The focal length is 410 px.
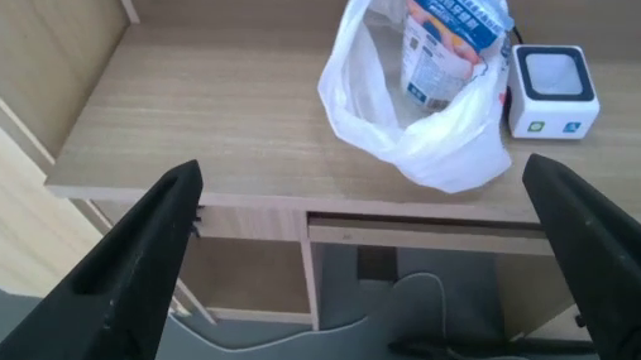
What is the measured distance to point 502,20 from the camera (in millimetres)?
449

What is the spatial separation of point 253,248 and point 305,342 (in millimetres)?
282

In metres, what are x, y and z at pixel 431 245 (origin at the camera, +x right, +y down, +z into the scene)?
(0.161, 0.095, 0.594)

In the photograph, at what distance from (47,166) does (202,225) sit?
0.219 m

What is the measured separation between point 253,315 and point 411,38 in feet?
2.589

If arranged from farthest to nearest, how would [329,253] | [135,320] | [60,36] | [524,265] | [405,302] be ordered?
[329,253]
[405,302]
[524,265]
[60,36]
[135,320]

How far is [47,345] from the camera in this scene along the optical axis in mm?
71

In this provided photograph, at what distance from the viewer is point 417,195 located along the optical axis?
19.22 inches

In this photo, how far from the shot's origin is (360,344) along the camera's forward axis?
1.074 metres

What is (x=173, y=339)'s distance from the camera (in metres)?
1.095

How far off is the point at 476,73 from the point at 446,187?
13.1 centimetres

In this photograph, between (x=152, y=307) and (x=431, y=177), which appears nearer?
(x=152, y=307)

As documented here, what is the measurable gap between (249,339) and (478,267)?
0.675m

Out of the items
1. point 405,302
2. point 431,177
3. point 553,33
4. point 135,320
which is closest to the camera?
point 135,320

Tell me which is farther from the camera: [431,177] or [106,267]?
[431,177]

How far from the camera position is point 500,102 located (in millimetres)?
463

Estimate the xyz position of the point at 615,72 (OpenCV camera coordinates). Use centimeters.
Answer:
(44.0, -16.0, 61.9)

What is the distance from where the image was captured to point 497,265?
118.2 centimetres

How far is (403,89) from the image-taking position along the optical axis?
578 millimetres

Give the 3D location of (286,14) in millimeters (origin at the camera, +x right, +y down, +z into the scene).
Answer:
(-56, -276, 703)

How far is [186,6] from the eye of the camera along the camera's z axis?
0.718m

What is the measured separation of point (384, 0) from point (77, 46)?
44.1 cm

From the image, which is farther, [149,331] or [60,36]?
[60,36]
